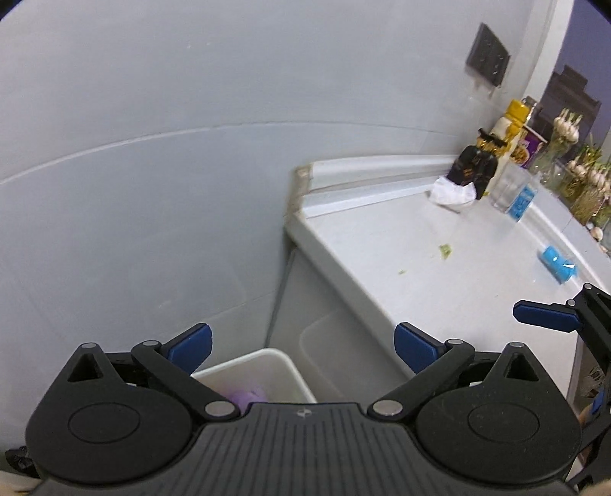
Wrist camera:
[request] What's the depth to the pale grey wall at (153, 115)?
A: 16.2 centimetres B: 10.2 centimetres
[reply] A
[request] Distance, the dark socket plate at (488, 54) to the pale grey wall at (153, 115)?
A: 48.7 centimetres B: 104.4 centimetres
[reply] A
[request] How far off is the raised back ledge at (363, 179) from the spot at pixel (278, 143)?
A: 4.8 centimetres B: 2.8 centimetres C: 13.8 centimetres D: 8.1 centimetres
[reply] C
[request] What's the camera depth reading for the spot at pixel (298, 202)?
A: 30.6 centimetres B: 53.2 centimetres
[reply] A
